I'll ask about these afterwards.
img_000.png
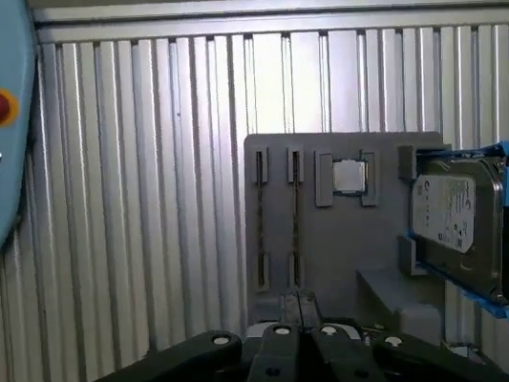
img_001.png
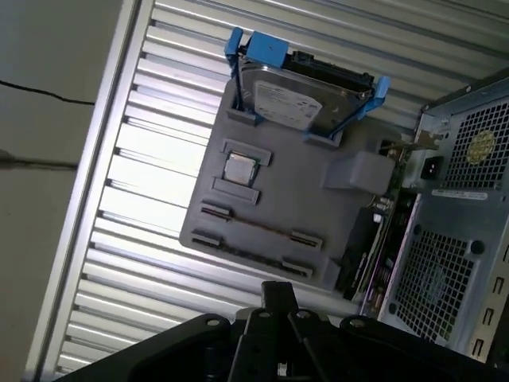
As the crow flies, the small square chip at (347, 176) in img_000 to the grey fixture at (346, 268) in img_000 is 96 mm.
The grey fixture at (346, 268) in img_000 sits 394 mm from the camera.
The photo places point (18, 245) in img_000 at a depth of 417 mm.
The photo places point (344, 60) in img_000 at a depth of 386 mm.
